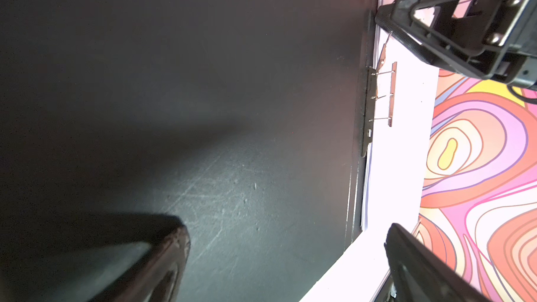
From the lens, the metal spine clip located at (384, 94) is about 270 mm away.
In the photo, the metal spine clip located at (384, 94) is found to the right of the gripper.
